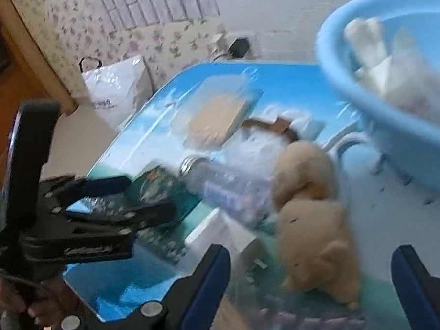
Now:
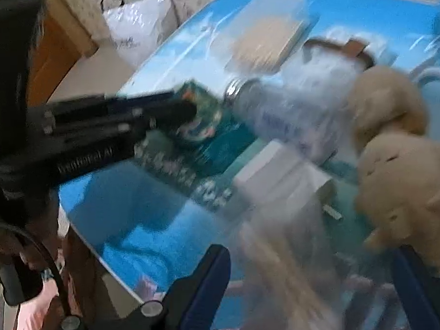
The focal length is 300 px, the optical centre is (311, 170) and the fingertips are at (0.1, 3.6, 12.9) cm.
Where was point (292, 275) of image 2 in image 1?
[227, 312]
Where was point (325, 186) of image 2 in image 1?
[252, 243]
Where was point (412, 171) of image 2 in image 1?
[310, 229]
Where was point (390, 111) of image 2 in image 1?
[297, 182]
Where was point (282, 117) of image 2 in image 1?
[222, 189]
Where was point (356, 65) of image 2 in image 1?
[282, 140]
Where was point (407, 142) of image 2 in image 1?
[308, 206]
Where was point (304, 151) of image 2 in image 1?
[238, 216]
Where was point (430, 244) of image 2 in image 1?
[332, 284]
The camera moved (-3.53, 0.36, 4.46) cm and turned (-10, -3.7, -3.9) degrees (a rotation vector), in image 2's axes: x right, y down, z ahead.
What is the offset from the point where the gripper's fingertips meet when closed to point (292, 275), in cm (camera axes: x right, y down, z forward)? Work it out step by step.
Match in image 1: (227, 312)
Lens distortion: too large to triangulate
Depth ~ 12.6 cm
Right of the camera ~ -0.9 cm
Down from the camera ~ 4.6 cm
Offset = (right, down, depth) - fingertips = (-0.9, 4.6, 12.6) - (0.1, 3.6, 12.9) = (-1.0, 1.0, -0.3) cm
Is that point where the fingertips would close? yes
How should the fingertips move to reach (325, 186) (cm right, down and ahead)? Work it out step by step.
Match in image 1: (252, 243)
Lens distortion: small
With the camera's turn undone = (252, 243) rotated by (10, 3.7, 3.9) degrees = (270, 185)
Parallax in x = 270 - 325 = -55 px
Pixels from centre = 270 - 311 = -41 px
Depth = (focal length * move right - pixels from centre * move ahead) / parallax = (300 * (-3.53) - (-41) * 4.46) / (-55) = (-1059 - (-182.86)) / (-55) = -876.14 / (-55) = 15.9 cm
Right of the camera = (x - centre x) * depth / focal length = (325 - 311) * 15.9 / 300 = 0.7 cm
Down from the camera = (y - centre y) * depth / focal length = (186 - 170) * 15.9 / 300 = 0.8 cm
Offset = (right, down, depth) - fingertips = (0.7, 0.8, 15.9) - (0.1, 3.6, 12.9) = (0.6, -2.8, 3.0) cm
Is that point where the fingertips would close? no
